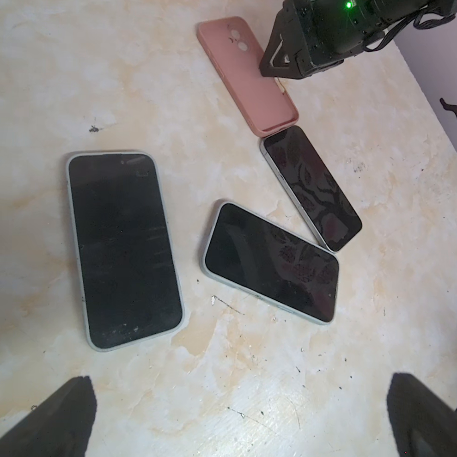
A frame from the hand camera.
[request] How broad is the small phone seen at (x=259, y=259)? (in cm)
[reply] 7 cm.
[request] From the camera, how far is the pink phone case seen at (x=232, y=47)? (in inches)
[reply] 15 in.
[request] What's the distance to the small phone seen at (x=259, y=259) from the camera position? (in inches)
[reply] 12 in.
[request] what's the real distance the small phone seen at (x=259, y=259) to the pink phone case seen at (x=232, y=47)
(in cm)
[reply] 25 cm.
